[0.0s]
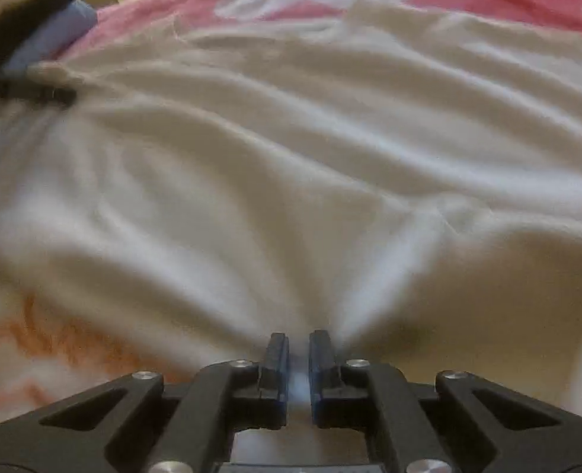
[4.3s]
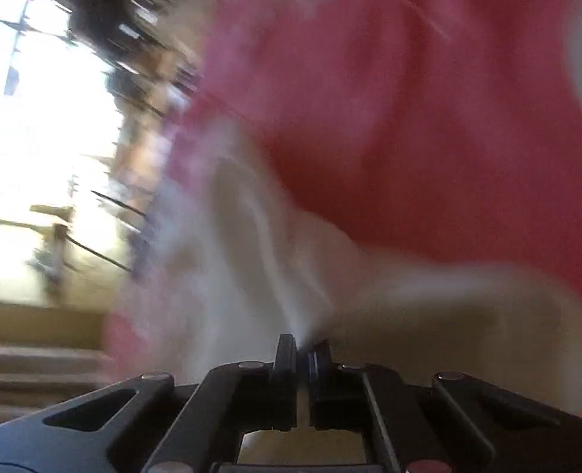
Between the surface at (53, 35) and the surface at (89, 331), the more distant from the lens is the surface at (53, 35).
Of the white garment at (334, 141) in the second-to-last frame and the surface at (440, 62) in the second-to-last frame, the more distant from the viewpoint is the surface at (440, 62) in the second-to-last frame.
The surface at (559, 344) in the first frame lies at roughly 4.8in from the camera.
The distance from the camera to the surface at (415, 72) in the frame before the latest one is 9.2in.
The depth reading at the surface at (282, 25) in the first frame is 11.9in.
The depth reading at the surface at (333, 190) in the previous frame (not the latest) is 6.5in.
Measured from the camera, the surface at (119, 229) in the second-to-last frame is 6.9in away.
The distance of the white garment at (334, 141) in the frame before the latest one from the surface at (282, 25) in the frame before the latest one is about 6.0in.
